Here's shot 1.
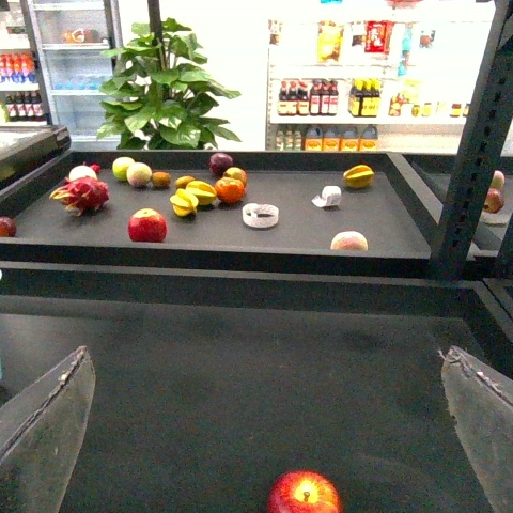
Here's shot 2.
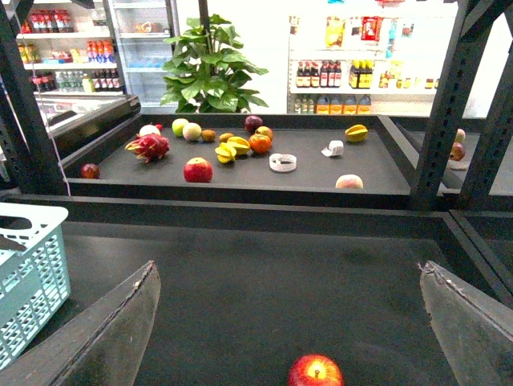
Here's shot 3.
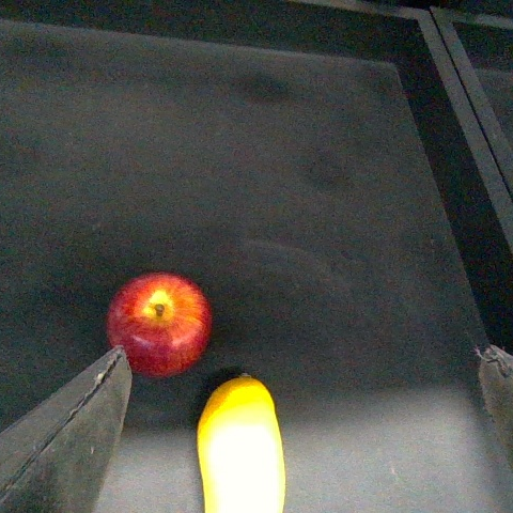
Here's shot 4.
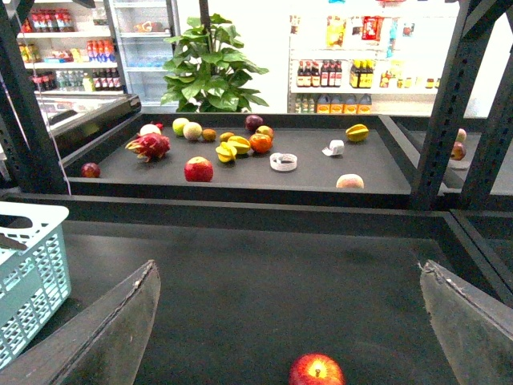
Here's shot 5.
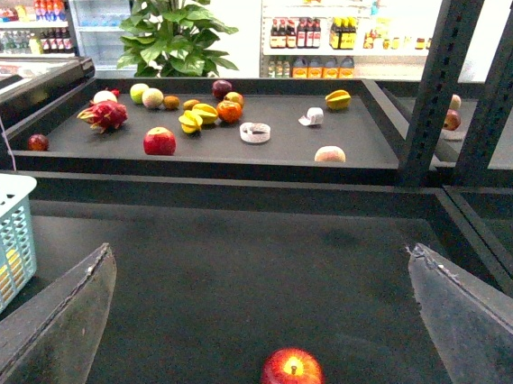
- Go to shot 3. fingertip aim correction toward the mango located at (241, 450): 2 centimetres left, then 18 centimetres down
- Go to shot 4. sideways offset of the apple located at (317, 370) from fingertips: 8 centimetres right
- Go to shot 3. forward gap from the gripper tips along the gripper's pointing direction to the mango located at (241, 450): 11 centimetres
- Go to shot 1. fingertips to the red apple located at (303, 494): 41 centimetres
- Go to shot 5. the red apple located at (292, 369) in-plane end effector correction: 7 centimetres right, then 36 centimetres down
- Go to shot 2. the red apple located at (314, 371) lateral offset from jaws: 7 centimetres right
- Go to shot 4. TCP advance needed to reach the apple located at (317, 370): 19 centimetres
